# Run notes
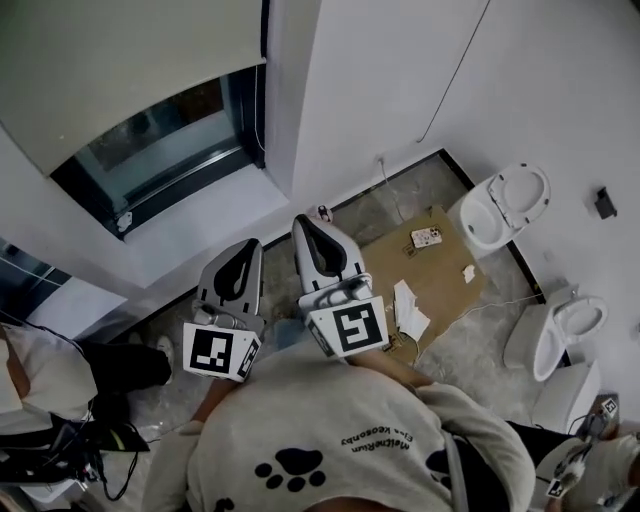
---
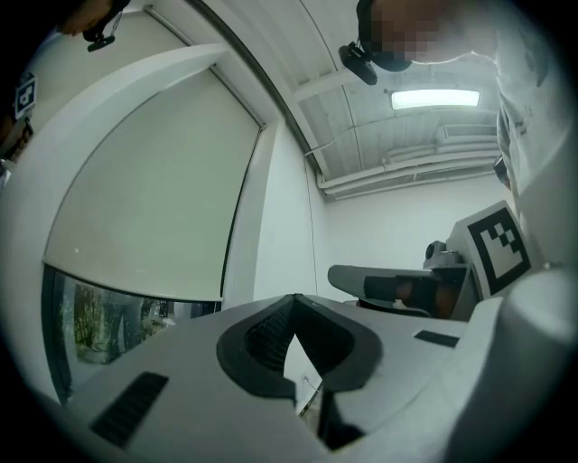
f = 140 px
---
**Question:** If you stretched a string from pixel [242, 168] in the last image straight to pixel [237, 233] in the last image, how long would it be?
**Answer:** 465 mm

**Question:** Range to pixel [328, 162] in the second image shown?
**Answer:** 1820 mm

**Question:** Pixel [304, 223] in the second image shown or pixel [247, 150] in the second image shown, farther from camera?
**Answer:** Pixel [304, 223] in the second image shown

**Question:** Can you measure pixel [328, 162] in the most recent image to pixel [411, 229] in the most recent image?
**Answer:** 1484 mm

